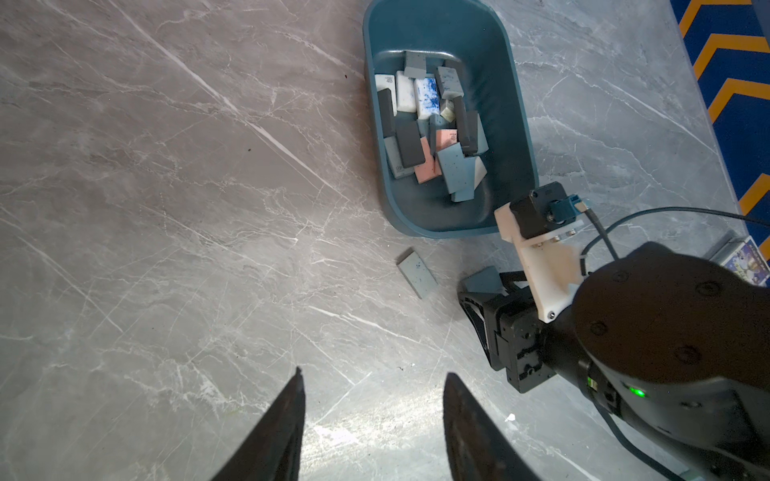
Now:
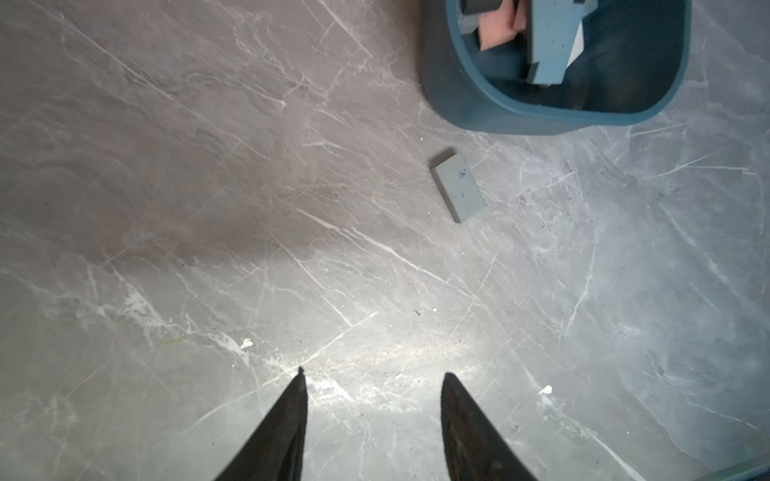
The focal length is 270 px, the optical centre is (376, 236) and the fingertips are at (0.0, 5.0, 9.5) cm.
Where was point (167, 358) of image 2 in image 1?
[228, 426]
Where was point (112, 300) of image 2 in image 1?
[192, 388]
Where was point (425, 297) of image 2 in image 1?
[405, 356]
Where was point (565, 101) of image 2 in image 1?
[481, 206]
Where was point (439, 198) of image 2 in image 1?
[405, 283]
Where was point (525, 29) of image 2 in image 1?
[441, 173]
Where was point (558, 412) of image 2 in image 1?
[524, 435]
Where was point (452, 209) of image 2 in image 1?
[415, 289]
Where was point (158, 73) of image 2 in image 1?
[219, 235]
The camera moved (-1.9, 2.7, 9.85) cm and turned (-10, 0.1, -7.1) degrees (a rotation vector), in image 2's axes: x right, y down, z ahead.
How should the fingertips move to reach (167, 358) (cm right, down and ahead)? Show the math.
In image 1: (228, 426)
Lens distortion: small
Without the rotation = (228, 426) rotated by (10, -0.1, 7.1) degrees = (223, 346)
Parallax in x = 223 - 167 = 56 px
Pixels from centre = 223 - 376 = -153 px
Depth = (focal length * move right - pixels from centre * move ahead) / parallax = (270 * (-1.9) - (-153) * 9.85) / 56 = (-513 - (-1507.05)) / 56 = 994.05 / 56 = 17.8 cm
Right of the camera ~ -13.8 cm
Down from the camera ~ 7.6 cm
From the fingertips = (right, down, depth) - fingertips = (-13.8, 7.6, 17.8) - (0.0, 5.0, 9.5) = (-13.8, 2.6, 8.3) cm
Would closing now pinch that exact spot? no
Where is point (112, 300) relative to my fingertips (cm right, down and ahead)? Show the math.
In image 1: (192, 388)
Lens distortion: small
Without the rotation = (192, 388) rotated by (10, -0.1, 7.1) degrees = (191, 310)
Parallax in x = 191 - 112 = 79 px
Pixels from centre = 191 - 376 = -185 px
Depth = (focal length * move right - pixels from centre * move ahead) / parallax = (270 * (-1.9) - (-185) * 9.85) / 79 = (-513 - (-1822.25)) / 79 = 1309.25 / 79 = 16.6 cm
Right of the camera ~ -16.3 cm
Down from the camera ~ 3.7 cm
From the fingertips = (right, down, depth) - fingertips = (-16.3, 3.7, 16.6) - (0.0, 5.0, 9.5) = (-16.3, -1.3, 7.1) cm
Would closing now pinch that exact spot? no
